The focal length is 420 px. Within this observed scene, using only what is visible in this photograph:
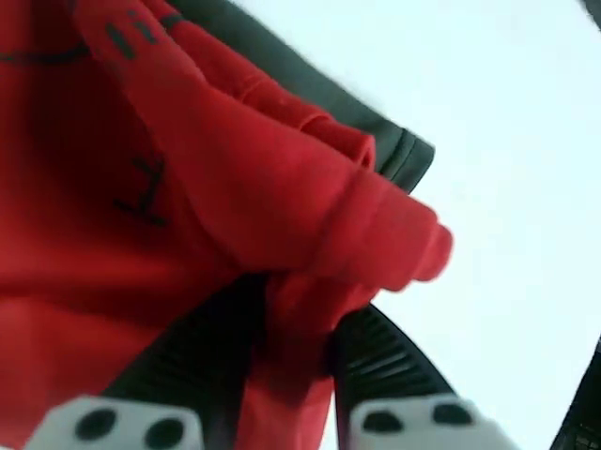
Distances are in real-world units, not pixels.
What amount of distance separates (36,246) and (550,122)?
285mm

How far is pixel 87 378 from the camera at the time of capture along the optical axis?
12.6 cm

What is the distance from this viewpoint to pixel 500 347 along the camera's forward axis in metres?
0.282

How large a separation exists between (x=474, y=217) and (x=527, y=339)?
0.105m

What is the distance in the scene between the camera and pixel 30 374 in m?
0.121

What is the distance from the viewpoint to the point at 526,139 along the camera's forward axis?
0.264m

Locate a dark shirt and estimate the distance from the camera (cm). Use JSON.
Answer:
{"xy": [310, 89], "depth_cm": 17.7}

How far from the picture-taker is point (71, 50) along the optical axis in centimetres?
12.3

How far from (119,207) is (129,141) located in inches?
0.83

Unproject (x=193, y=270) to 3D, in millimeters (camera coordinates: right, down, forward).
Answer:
(-38, 15, 140)

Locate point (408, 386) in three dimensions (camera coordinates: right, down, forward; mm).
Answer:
(20, 33, 86)

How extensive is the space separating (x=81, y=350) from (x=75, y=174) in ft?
0.172

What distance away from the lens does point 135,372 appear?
0.088m

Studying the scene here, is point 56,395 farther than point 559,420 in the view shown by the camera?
No

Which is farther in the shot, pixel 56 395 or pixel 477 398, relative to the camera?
pixel 477 398

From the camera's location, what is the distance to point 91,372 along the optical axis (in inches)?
4.97

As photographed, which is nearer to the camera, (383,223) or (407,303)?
(383,223)

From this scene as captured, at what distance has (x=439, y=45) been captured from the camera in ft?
0.734
